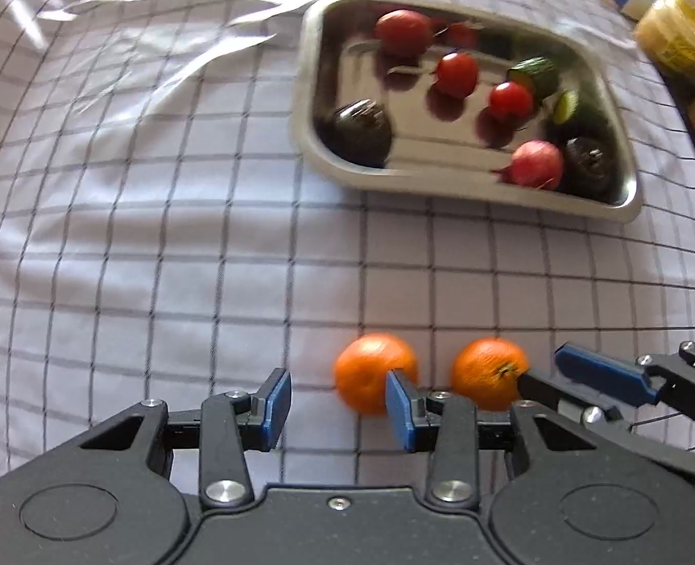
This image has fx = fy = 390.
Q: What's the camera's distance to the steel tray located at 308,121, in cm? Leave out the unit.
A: 20.8
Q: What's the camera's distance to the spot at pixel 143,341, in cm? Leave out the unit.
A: 20.4
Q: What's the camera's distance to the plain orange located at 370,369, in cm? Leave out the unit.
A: 17.5
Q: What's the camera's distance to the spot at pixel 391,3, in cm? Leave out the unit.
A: 24.4
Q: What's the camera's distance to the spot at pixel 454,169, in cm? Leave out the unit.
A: 24.4
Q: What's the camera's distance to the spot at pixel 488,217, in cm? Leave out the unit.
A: 23.7
